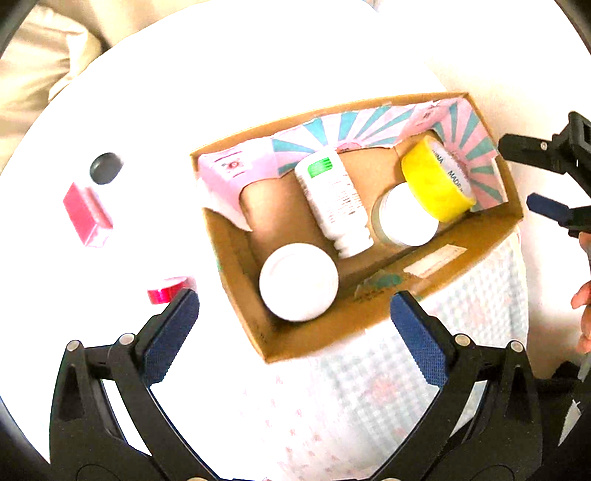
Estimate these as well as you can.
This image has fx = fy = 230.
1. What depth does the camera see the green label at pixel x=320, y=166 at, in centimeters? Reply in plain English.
The z-distance from the camera to the green label at pixel x=320, y=166 is 21.0 centimeters.
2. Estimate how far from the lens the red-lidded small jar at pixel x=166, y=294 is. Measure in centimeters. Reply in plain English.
By my estimate, the red-lidded small jar at pixel x=166, y=294 is 19.6 centimeters from the camera.
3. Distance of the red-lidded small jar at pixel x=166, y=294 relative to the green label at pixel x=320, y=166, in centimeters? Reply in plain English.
Between the green label at pixel x=320, y=166 and the red-lidded small jar at pixel x=166, y=294, the distance is 19.9 centimeters.
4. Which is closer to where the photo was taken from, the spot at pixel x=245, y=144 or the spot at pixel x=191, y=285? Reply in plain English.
Of the two, the spot at pixel x=245, y=144 and the spot at pixel x=191, y=285, the one nearest the camera is the spot at pixel x=245, y=144.
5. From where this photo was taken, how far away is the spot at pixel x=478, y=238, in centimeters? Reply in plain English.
Seen from the camera, the spot at pixel x=478, y=238 lies at a depth of 18.1 centimeters.
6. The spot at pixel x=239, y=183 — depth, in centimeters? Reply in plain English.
The distance from the camera to the spot at pixel x=239, y=183 is 22.6 centimeters.
